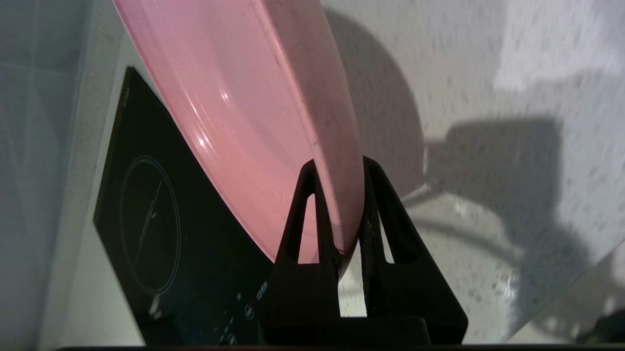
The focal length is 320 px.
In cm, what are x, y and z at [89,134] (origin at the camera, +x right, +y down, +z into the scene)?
(-36.6, -7.3, 52.1)

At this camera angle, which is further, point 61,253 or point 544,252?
point 61,253

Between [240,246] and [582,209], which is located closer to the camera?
[582,209]

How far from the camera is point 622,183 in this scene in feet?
0.46

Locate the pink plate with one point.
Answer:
(254, 112)

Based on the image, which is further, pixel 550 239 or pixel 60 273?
pixel 60 273

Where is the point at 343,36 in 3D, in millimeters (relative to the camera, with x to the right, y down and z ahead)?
(23, -104, 232)

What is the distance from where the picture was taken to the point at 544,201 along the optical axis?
157 millimetres

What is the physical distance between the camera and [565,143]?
0.494 ft

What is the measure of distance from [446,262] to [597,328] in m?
0.07

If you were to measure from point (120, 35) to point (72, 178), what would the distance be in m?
0.28

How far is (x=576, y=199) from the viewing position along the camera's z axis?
149mm

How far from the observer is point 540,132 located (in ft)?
0.51

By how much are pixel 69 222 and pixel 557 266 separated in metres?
0.75

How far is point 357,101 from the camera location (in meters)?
0.23

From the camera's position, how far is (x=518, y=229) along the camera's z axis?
0.540 feet

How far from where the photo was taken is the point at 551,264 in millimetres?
157

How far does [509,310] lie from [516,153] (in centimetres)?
8.5
